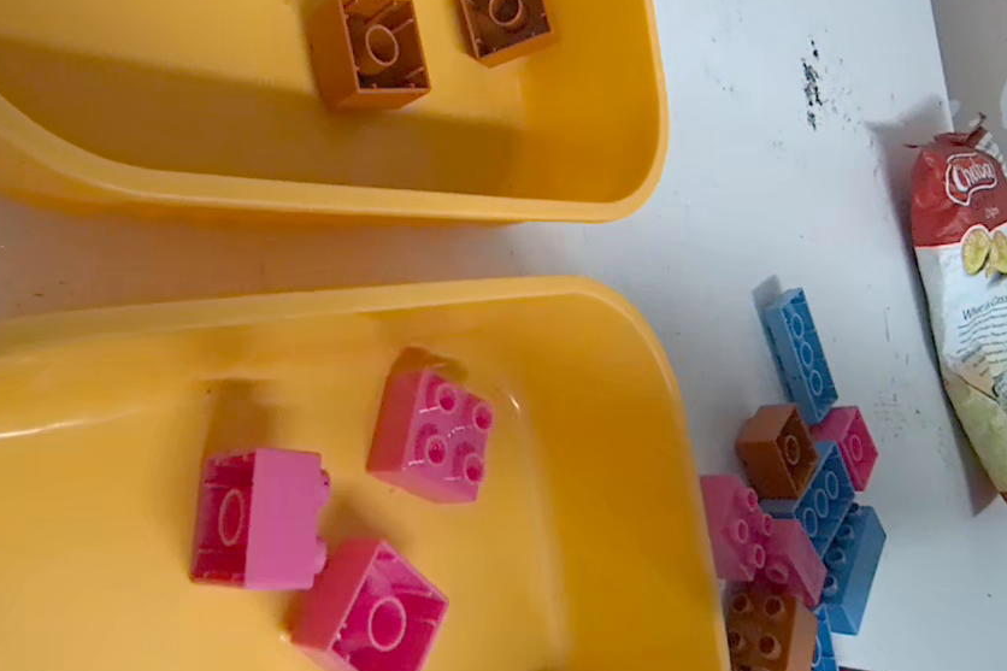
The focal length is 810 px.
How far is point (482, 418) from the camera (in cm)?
27.0
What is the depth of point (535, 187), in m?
0.325
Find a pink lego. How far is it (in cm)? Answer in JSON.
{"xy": [260, 548], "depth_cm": 19.8}
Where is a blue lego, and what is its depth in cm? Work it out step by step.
Pixel: (799, 352)
Opposite edges: (778, 298), (821, 419)
Apparent size = √((821 − 778)² + (419 − 298)²) = 128 px
Real size ≈ 6.7 cm
Depth = focal length × real size ÷ apparent size = 810 × 6.7 ÷ 128 = 42.4 cm
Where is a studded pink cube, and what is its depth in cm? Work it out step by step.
Pixel: (429, 447)
Opposite edges: (378, 421), (486, 448)
Apparent size = √((486 − 378)² + (448 − 421)²) = 111 px
Real size ≈ 3.7 cm
Depth = focal length × real size ÷ apparent size = 810 × 3.7 ÷ 111 = 27.0 cm
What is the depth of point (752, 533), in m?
0.368
